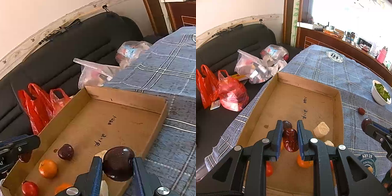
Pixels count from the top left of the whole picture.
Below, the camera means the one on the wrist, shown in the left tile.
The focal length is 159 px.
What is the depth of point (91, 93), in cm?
36.8
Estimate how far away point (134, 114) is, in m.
0.299
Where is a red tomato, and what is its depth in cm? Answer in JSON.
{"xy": [29, 189], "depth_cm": 22.5}
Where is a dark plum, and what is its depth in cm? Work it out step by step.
Location: (119, 163)
Endpoints: (116, 181), (119, 146)
Size in pixels = sqrt((119 - 116)**2 + (181 - 146)**2) = 35 px
Actual size ~ 2.8 cm
Distance from the camera = focal length * actual size / size in pixels = 159 * 2.8 / 35 = 12.7 cm
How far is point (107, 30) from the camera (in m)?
1.038
